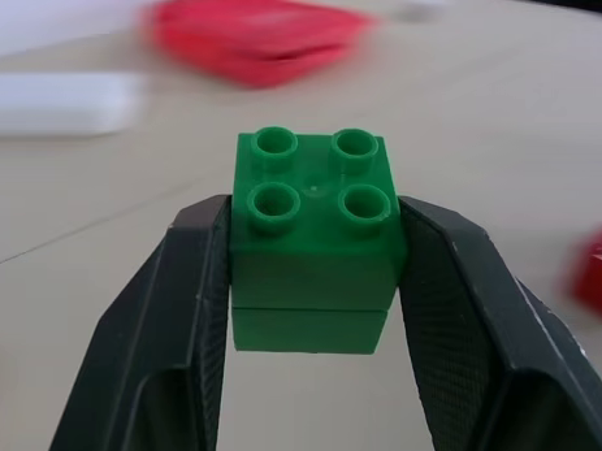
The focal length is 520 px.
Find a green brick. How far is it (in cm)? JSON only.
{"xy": [317, 243], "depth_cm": 8.9}
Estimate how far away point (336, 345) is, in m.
0.110
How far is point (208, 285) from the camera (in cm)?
6.8
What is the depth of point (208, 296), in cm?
6.7
